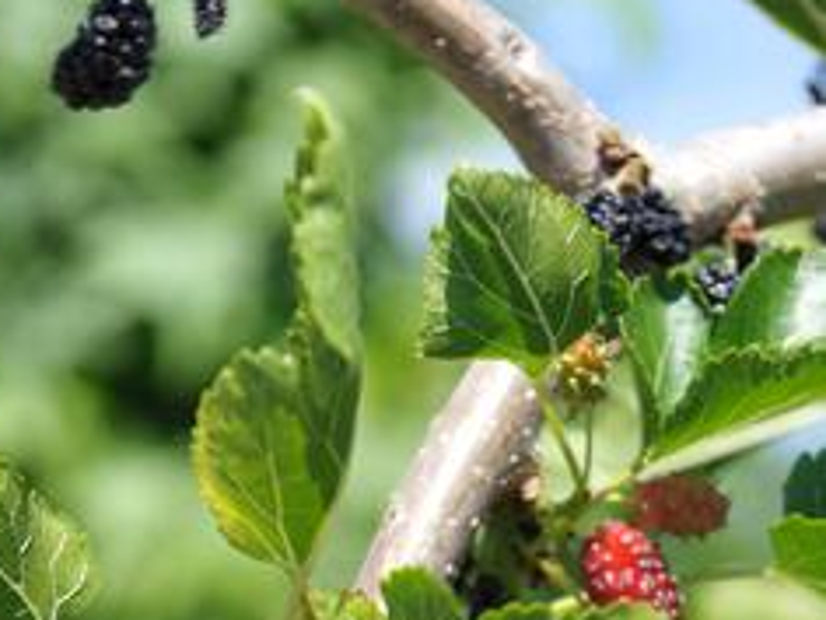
From this vantage point, how far off is the green serrated leaf at <292, 380>? I need it in inches. Round it.

22

Check the length of the green serrated leaf at <292, 380>. I need it in inches. Round it.

3

Where along the depth axis is the leaf stem at <561, 443>, counting from the camera? I need it in inches. Round it.

25

